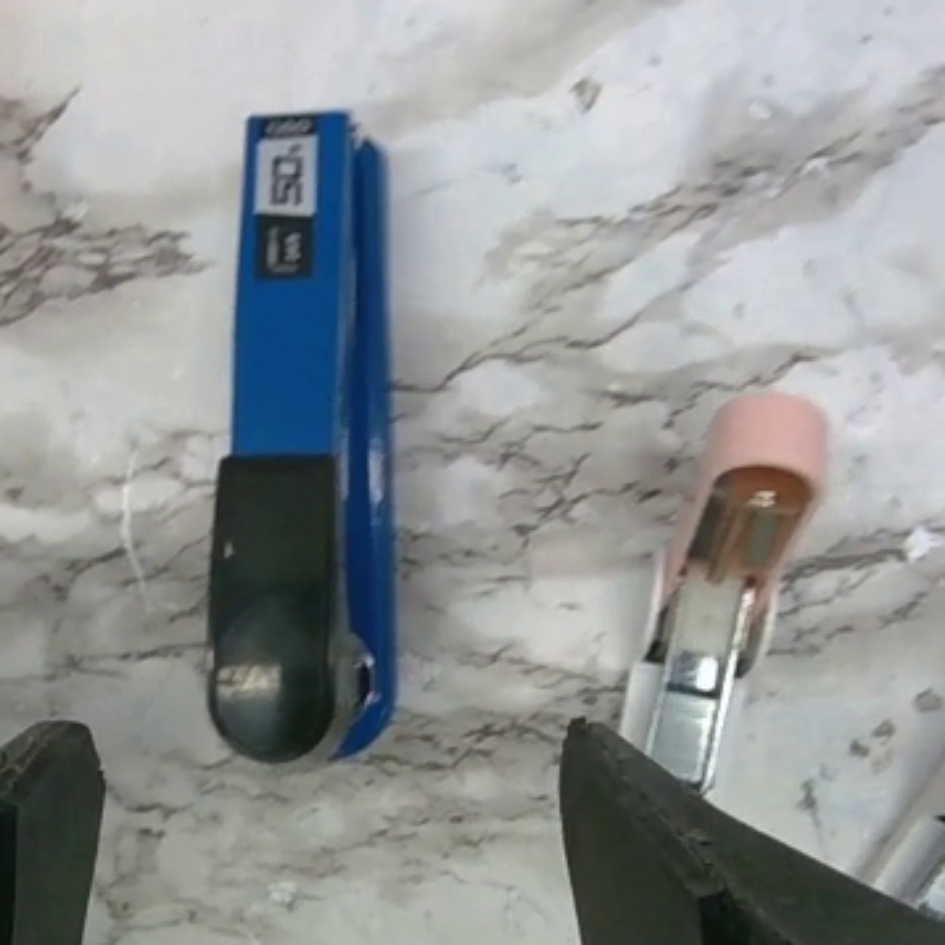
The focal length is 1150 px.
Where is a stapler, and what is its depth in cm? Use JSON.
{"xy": [299, 621], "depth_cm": 23.3}
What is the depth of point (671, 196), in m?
0.273
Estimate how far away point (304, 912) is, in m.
0.297
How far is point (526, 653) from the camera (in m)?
0.284
